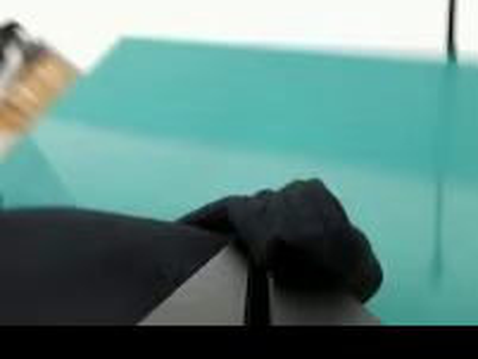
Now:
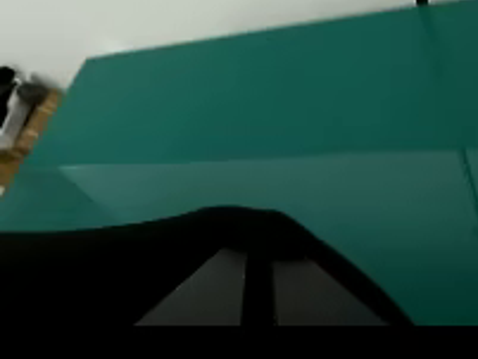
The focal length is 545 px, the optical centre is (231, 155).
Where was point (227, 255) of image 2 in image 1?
on the gripper
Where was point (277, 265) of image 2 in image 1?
on the gripper
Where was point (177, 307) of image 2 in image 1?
on the gripper
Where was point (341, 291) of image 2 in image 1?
on the gripper
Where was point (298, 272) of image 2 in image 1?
on the gripper
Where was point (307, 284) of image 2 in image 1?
on the gripper
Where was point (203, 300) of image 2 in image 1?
on the gripper
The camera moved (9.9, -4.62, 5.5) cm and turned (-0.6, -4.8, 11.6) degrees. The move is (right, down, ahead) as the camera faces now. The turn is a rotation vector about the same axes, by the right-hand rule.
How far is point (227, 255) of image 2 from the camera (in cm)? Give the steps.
Match in image 1: it moves with the camera, so can't triangulate
Estimated depth ≈ 14.7 cm
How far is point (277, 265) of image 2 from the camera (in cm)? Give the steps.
Match in image 1: it moves with the camera, so can't triangulate
Estimated depth ≈ 14.3 cm
